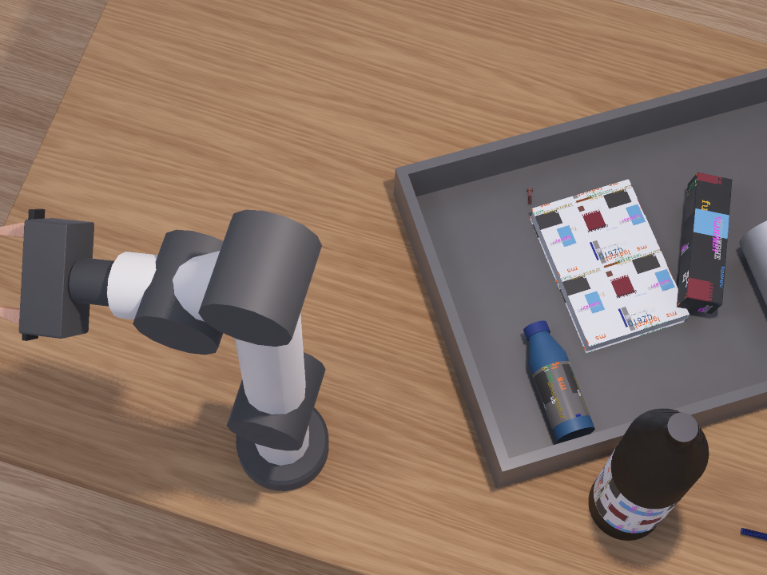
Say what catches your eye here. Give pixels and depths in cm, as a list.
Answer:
- book [607, 266]: 179.7 cm

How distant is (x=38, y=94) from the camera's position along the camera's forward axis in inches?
105.55

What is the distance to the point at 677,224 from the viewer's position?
1849 millimetres

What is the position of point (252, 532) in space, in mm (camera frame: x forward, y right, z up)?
(1689, -151, -284)

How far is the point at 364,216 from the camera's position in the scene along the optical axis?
1.845 m

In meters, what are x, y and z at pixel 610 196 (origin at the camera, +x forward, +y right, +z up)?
(1.833, 0.286, 0.114)

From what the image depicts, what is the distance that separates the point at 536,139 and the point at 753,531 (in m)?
0.538

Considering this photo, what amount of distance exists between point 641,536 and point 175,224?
2.252 ft

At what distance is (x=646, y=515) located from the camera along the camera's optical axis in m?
1.580

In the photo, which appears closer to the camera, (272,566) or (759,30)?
(272,566)

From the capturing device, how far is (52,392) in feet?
5.729

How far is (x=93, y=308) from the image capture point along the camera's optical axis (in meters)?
1.788

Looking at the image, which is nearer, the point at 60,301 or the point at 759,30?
the point at 60,301

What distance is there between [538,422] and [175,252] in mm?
588

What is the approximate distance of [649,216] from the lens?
1.852 m

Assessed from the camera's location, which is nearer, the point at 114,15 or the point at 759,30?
the point at 114,15

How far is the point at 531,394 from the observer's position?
5.767 feet

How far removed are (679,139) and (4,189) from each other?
127.9cm
